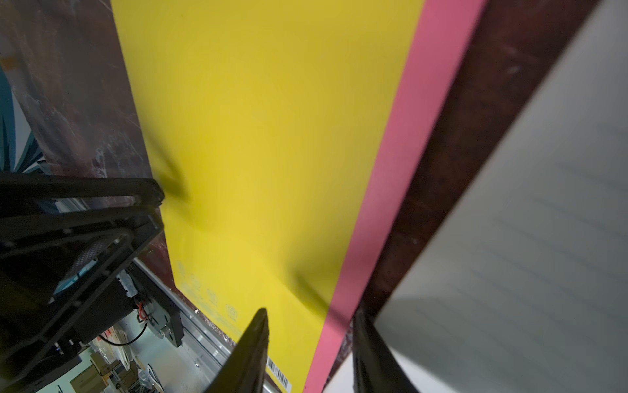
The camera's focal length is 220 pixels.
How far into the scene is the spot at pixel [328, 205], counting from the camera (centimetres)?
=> Roughly 8 cm.
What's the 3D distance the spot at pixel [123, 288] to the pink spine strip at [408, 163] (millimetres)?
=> They're about 340 mm apart.
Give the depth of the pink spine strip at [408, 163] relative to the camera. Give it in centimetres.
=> The depth is 6 cm.
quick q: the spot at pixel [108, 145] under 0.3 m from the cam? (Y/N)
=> Y.
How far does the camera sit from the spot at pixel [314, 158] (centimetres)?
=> Close to 8 cm.
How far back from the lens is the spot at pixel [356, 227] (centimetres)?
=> It's 8 cm away.
